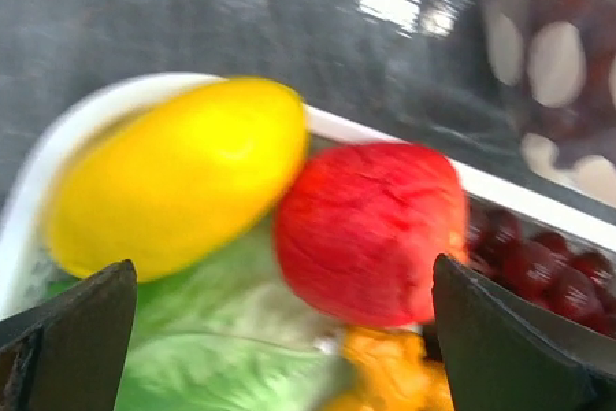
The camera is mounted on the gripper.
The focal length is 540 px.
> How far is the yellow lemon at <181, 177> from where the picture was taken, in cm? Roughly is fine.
Roughly 17 centimeters.
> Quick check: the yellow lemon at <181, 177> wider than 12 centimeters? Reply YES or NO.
NO.
